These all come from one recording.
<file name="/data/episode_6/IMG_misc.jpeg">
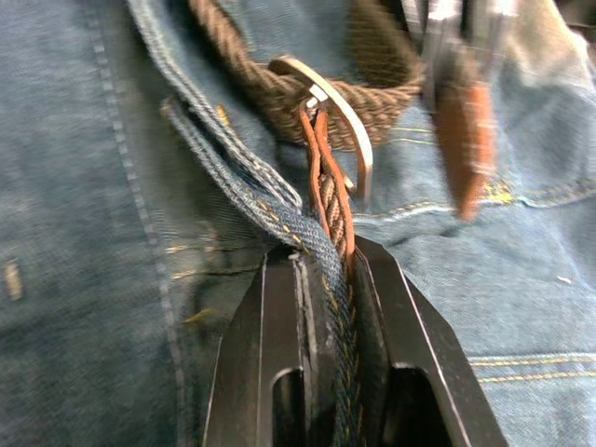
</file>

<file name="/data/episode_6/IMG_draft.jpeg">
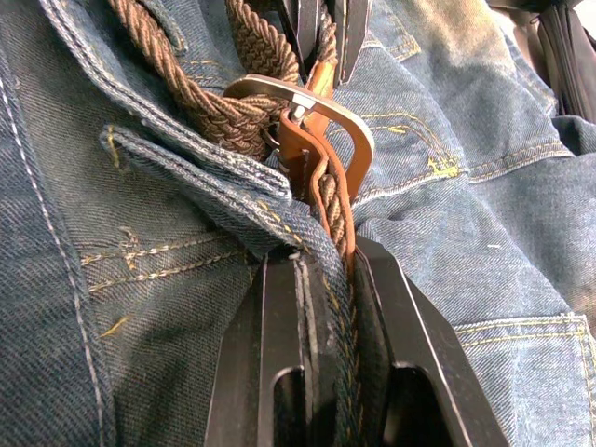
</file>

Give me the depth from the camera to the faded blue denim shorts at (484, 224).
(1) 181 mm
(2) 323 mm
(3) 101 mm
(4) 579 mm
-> 1
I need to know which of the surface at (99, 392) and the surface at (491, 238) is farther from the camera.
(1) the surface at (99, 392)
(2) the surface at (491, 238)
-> 2
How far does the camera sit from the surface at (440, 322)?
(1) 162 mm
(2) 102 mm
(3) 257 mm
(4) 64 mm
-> 4
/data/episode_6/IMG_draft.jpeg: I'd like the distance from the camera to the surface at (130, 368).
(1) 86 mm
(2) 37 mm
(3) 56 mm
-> 1
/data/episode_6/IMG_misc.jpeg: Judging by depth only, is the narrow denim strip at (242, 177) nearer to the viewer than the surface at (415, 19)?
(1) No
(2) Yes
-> 2
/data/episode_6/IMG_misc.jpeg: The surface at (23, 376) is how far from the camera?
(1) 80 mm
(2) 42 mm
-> 1
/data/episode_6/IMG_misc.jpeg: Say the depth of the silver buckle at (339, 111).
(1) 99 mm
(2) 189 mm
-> 1
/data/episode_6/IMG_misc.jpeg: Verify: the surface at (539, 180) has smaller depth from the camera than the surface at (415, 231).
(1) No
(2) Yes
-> 1
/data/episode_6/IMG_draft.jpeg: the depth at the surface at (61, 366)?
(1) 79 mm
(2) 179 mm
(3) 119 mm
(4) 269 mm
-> 1
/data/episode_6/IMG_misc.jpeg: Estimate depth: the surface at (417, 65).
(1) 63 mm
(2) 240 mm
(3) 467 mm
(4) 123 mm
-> 4
